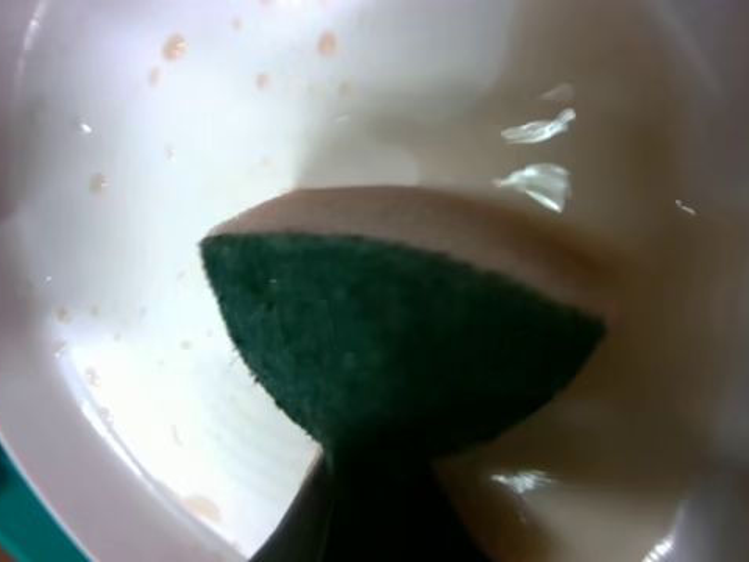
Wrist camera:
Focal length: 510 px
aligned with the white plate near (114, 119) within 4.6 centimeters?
no
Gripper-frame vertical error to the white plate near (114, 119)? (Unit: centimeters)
It's 6 centimeters up in the gripper's frame.
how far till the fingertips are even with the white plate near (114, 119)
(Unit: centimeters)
Roughly 4 centimeters ahead of the tips.
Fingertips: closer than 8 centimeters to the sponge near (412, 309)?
yes
